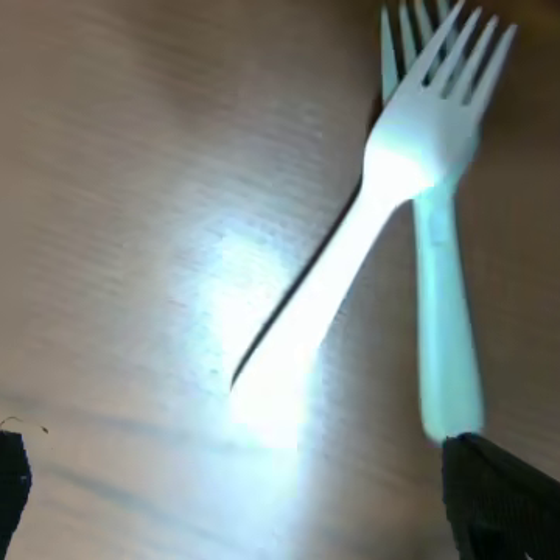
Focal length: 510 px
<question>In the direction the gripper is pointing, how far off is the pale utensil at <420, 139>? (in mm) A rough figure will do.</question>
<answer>82</answer>
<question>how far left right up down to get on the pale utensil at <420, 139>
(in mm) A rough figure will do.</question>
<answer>right 58 and up 44</answer>
